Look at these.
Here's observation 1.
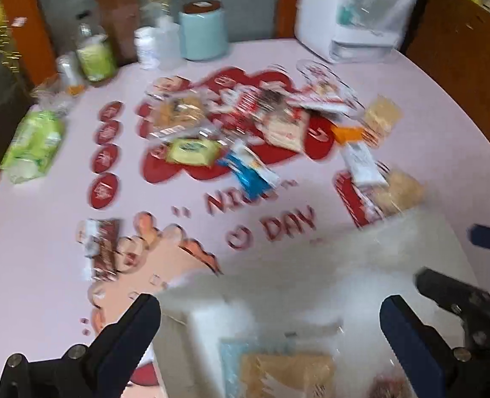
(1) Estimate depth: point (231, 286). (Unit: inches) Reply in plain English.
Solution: About 9.0 inches from the camera.
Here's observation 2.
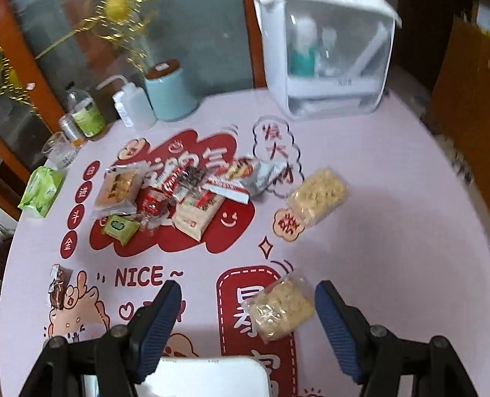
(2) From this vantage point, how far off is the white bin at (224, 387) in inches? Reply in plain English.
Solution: It's about 8.9 inches away.
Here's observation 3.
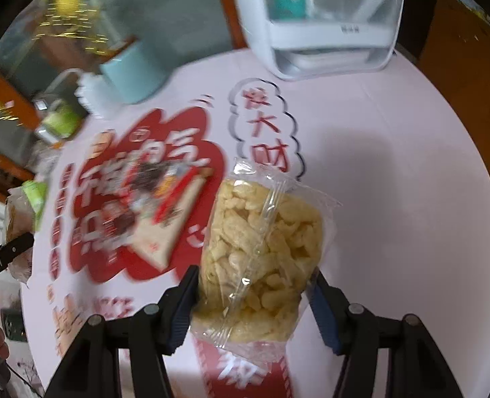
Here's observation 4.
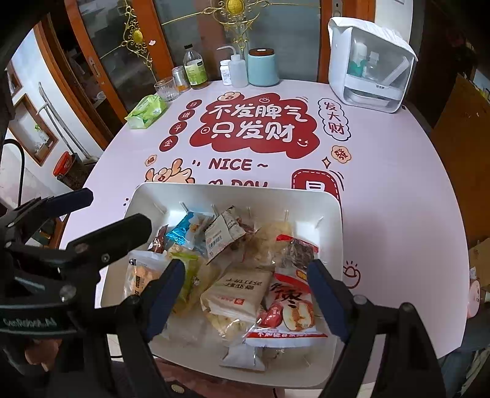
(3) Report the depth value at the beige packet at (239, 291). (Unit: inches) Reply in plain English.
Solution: 7.5 inches, roughly.
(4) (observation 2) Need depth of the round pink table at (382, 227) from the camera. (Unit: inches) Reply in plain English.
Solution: 13.0 inches from the camera.
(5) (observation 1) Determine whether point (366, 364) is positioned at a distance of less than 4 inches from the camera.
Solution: No
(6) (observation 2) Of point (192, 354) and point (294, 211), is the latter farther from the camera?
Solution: Yes
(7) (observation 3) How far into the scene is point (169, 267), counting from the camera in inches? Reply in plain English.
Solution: Depth: 8.5 inches.
